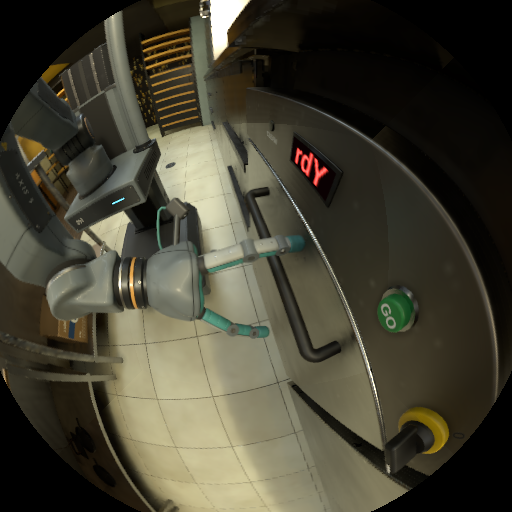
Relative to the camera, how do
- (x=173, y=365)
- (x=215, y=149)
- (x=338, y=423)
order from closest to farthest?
1. (x=338, y=423)
2. (x=173, y=365)
3. (x=215, y=149)

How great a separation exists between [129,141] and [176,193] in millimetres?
961

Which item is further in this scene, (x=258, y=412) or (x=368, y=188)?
(x=258, y=412)

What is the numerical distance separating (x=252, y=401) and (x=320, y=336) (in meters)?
0.73

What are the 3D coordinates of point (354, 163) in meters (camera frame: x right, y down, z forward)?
(0.061, -0.057, 0.081)

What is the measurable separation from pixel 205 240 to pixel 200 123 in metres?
2.96

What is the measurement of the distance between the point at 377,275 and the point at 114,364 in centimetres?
126.8

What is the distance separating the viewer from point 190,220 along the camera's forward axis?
0.84 meters

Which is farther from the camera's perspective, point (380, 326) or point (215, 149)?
point (215, 149)

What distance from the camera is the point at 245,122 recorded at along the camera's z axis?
0.34 meters

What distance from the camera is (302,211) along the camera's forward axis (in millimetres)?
173

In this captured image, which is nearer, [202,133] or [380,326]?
[380,326]

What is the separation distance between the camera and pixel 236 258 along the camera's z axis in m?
0.16

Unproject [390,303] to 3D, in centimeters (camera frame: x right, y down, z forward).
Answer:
(7.2, 2.5, 6.8)

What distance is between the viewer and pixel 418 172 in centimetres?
4.9

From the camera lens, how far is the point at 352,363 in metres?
0.12

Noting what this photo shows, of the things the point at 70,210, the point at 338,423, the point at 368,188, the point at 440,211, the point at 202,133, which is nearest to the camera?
the point at 440,211

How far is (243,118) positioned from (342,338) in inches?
20.16

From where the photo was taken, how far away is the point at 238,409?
579 millimetres

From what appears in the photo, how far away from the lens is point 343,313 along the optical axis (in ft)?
0.44

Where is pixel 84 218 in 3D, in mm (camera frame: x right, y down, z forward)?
(-499, -109, 301)

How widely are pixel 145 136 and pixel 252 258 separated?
0.57 m

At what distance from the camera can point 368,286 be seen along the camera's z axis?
9.8 cm
